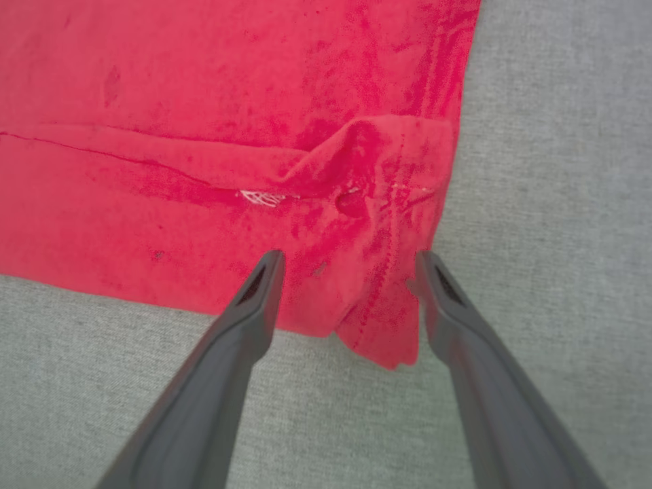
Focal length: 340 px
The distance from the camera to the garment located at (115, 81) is 16.9 centimeters.
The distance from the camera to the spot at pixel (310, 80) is 14.9 centimeters.
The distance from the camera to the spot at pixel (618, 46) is 13.7 centimeters.
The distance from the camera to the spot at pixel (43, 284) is 16.3 centimeters.
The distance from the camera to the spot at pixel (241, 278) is 14.2 centimeters.
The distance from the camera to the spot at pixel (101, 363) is 15.4 centimeters.
